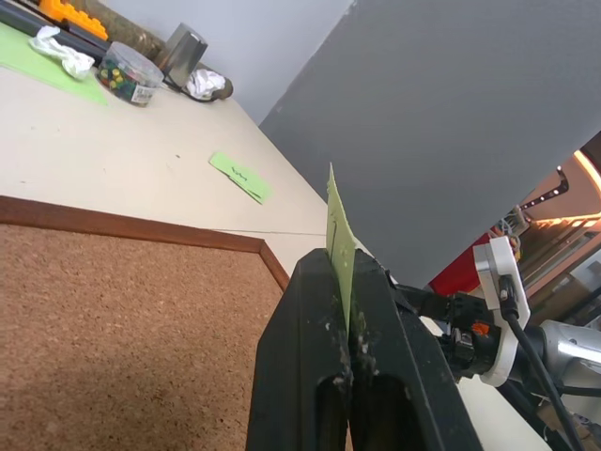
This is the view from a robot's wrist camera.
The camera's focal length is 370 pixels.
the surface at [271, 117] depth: 862 millimeters
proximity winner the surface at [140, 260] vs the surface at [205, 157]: The surface at [140, 260]
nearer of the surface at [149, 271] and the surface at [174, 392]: The surface at [174, 392]
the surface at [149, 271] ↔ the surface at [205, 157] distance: 252 millimeters
